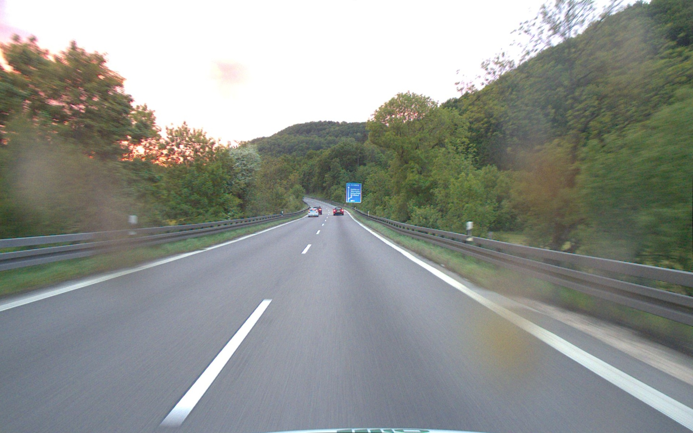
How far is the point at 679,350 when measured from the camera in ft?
22.5

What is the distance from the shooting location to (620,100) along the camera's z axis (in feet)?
97.0

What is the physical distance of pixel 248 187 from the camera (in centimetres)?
6051

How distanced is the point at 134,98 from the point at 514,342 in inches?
1134

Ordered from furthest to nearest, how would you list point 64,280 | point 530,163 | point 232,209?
1. point 232,209
2. point 530,163
3. point 64,280

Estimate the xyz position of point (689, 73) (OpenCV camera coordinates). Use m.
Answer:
(17.67, -6.96, 30.53)

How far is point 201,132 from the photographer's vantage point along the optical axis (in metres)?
56.0

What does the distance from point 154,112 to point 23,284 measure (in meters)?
47.1

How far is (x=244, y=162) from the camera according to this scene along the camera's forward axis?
5884cm

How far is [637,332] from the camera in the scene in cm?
806

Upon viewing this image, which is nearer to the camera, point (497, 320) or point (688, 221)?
point (497, 320)

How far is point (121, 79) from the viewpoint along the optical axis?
28.2 m

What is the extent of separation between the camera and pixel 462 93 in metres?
40.8

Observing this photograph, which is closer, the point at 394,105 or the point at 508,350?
the point at 508,350

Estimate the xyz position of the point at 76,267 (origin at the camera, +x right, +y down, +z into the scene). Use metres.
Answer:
(-6.31, 1.20, 13.33)

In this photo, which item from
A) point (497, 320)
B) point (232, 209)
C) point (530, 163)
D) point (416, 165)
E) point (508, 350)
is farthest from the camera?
point (416, 165)

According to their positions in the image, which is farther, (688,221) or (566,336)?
(688,221)

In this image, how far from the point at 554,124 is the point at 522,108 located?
230cm

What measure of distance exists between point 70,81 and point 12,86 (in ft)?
9.15

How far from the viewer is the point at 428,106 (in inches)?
3101

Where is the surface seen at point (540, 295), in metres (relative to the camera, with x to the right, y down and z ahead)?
(3.98, 1.66, 12.28)

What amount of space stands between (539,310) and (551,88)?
29.6 m

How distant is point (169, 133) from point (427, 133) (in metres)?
34.7
